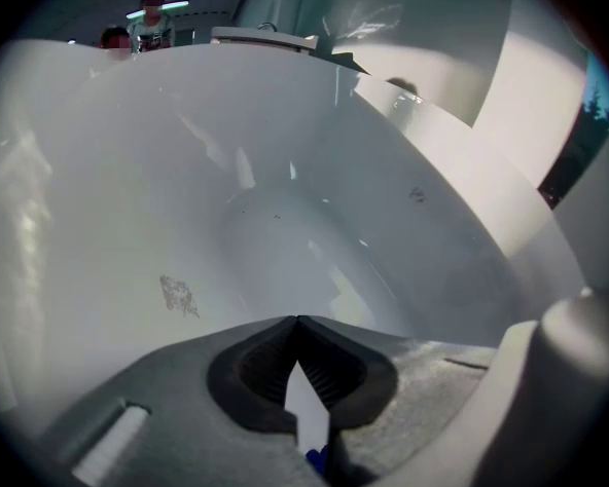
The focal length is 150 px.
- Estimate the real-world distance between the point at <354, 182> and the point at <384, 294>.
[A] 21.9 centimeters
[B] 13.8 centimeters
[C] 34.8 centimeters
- [C]
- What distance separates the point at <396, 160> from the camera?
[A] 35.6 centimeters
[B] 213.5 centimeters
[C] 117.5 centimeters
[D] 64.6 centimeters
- [A]
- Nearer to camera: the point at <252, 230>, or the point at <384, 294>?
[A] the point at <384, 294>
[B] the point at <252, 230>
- [A]
